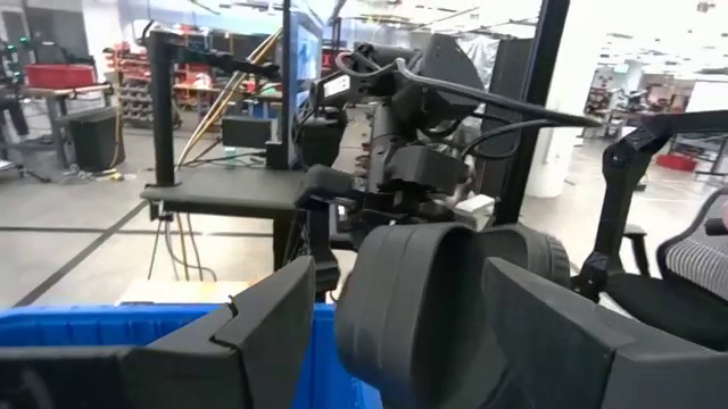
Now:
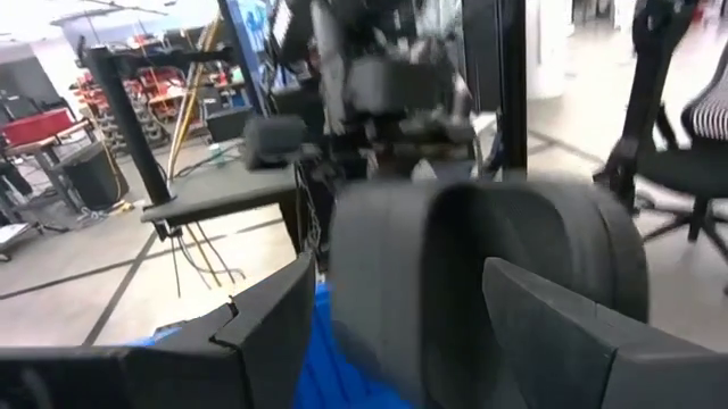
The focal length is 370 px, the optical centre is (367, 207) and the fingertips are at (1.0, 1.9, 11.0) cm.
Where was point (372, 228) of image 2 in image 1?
[392, 256]
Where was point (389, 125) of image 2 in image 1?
[413, 199]
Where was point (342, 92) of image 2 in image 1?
[384, 165]
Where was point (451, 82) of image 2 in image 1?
[466, 176]
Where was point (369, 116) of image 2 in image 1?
[400, 188]
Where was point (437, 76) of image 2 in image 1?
[459, 172]
